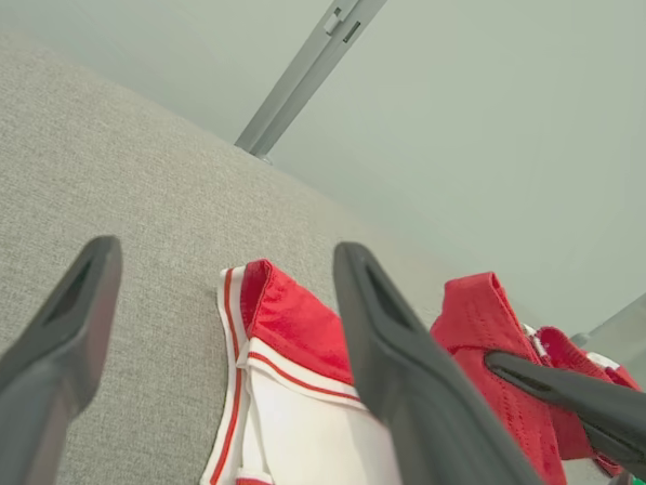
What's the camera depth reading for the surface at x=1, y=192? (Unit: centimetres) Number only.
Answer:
26
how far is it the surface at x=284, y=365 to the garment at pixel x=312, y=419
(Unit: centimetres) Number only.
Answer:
3
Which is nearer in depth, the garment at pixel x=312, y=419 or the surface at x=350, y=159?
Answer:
garment at pixel x=312, y=419
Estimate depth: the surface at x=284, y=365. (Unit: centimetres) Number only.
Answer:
29
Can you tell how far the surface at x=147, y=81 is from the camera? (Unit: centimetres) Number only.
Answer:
75
